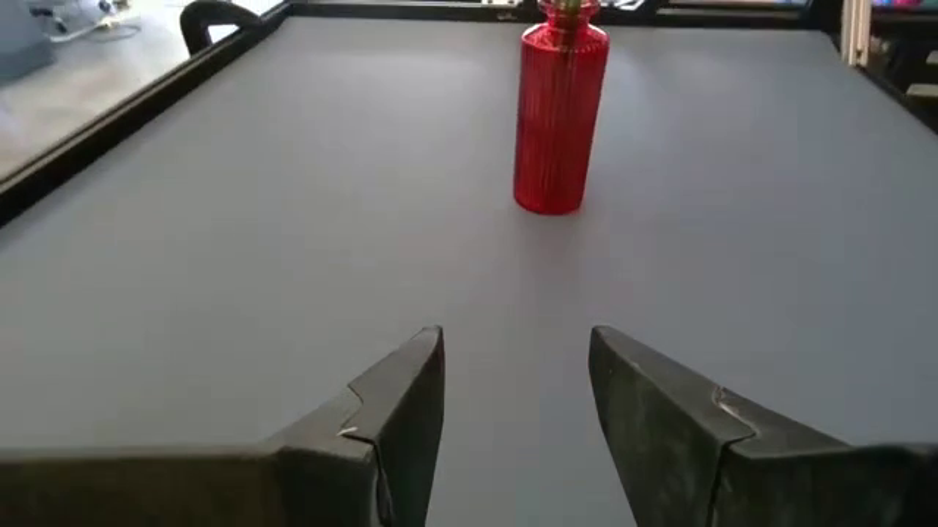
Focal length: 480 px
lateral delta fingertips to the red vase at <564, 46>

4.0 centimeters to the right, roughly.

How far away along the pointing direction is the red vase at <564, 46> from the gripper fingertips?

19.4 centimeters from the fingertips.

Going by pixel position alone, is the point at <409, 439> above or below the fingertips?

In the picture, the point at <409, 439> is below the fingertips.

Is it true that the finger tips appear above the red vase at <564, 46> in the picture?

No.

